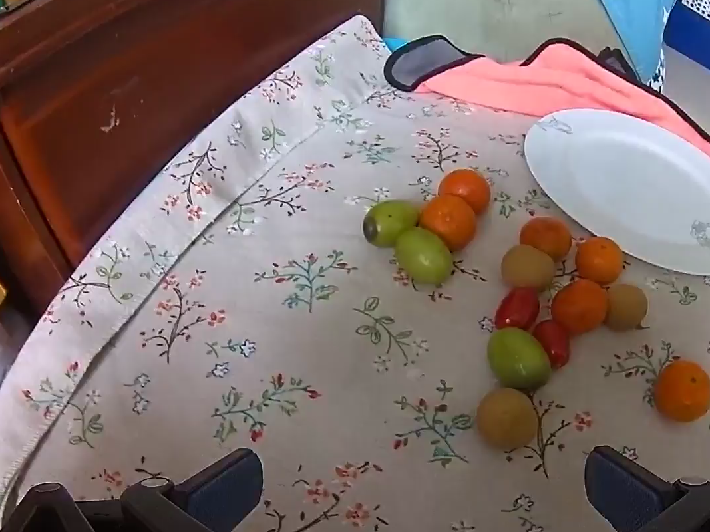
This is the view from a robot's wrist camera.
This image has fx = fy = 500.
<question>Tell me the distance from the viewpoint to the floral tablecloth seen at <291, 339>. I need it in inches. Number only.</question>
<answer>10</answer>
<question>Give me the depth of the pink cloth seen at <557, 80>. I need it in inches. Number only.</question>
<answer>16</answer>
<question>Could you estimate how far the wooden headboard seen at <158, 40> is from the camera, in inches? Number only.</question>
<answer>10</answer>
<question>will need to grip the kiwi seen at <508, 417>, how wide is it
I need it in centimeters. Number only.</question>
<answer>3</answer>
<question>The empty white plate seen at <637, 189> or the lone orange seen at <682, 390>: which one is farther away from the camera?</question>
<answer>empty white plate</answer>
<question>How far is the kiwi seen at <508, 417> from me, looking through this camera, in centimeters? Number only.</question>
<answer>22</answer>
